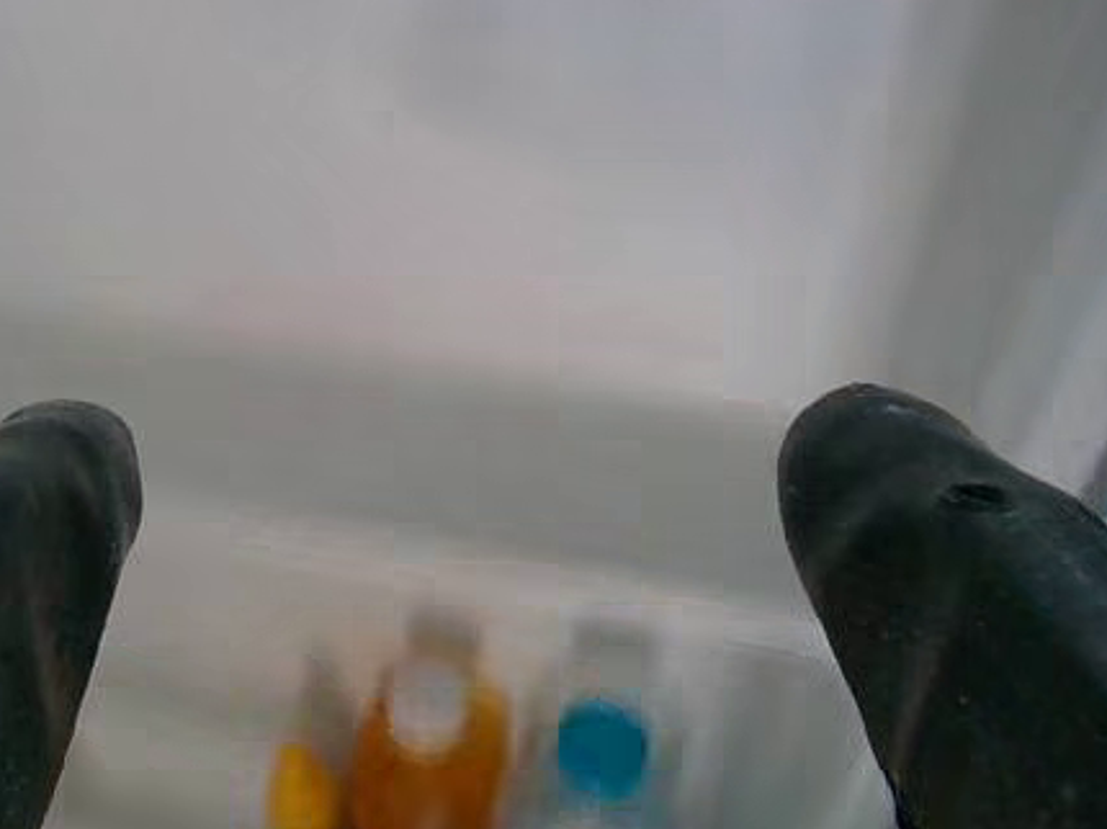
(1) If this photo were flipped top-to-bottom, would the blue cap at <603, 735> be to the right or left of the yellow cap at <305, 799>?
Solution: Right.
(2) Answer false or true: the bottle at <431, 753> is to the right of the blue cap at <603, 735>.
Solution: False.
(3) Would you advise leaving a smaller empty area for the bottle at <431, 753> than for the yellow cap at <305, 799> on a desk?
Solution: No.
